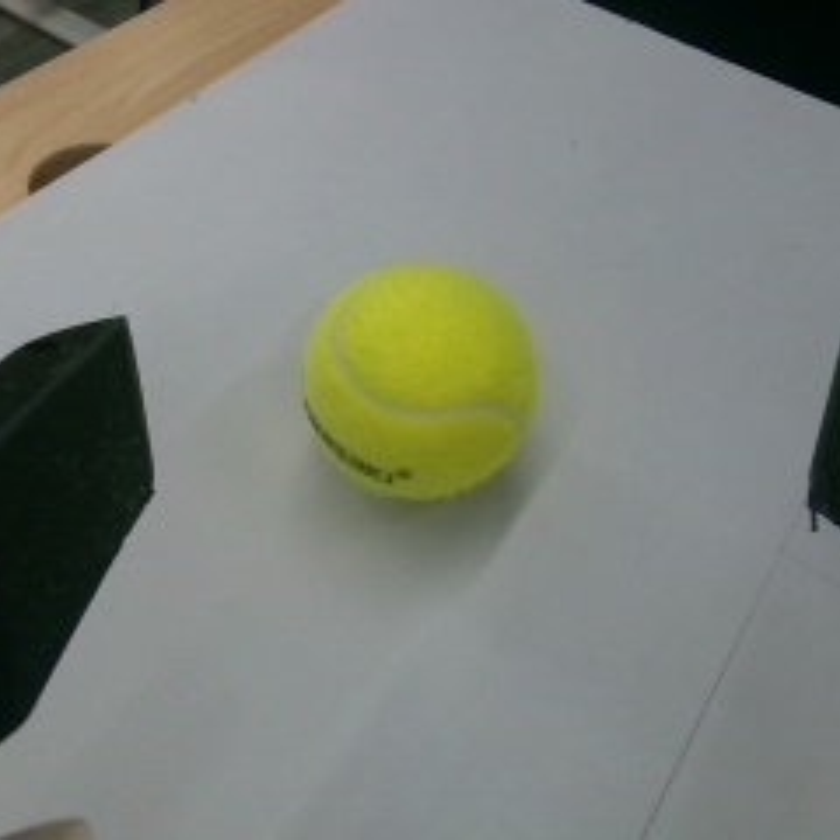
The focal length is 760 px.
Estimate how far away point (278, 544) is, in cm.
22.2
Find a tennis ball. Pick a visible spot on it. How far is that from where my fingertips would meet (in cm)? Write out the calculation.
Where the fingertips would meet: at (466, 386), depth ≈ 10.8 cm
Tennis ball: at (421, 362), depth ≈ 18.8 cm
Ahead = object depth − fingertip depth = 18.8 − 10.8 = 8.0 cm
Right of the fingertips ≈ -0.8 cm
Down from the fingertips ≈ -1.0 cm
Distance = √(ahead² + right² + down²) = √(8.0² + (-0.8)² + (-1.0)²) = 8.1 cm
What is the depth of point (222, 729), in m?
0.192
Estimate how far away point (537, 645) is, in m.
0.210
